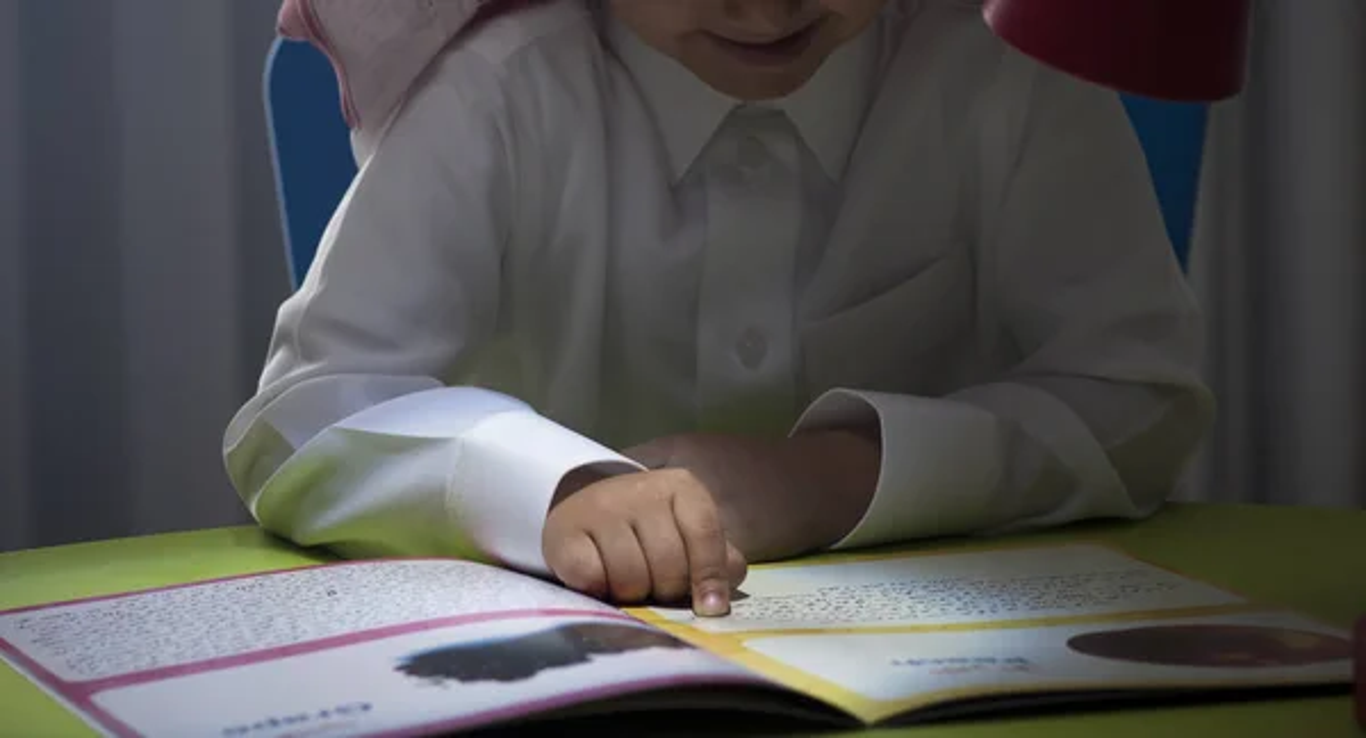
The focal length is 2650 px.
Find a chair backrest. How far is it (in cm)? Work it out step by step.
Pixel: (335, 169)
Opposite edges: (274, 142), (1203, 156)
Size in pixels = sqrt((1203 - 274)^2 + (156 - 142)^2) = 929 px
Actual size: about 42.1 cm
Distance = focal length * actual size / size in pixels = 2650 * 42.1 / 929 = 120.1 cm
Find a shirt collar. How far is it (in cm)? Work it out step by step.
Pixel: (711, 108)
Opposite edges: (640, 92), (866, 105)
Size in pixels = sqrt((866 - 640)^2 + (105 - 92)^2) = 226 px
Actual size: about 9.5 cm
Distance = focal length * actual size / size in pixels = 2650 * 9.5 / 226 = 111.4 cm
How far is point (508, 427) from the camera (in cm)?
93.9
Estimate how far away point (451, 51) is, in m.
1.08
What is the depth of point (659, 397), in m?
1.14
